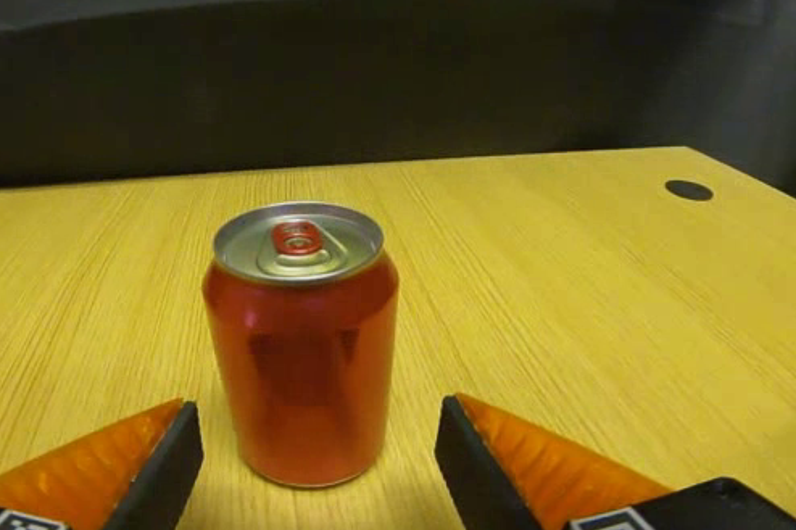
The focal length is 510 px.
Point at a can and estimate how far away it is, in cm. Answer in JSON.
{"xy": [303, 277], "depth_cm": 13.5}
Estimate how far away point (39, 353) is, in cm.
24.2
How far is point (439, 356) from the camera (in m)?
0.244
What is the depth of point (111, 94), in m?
0.431
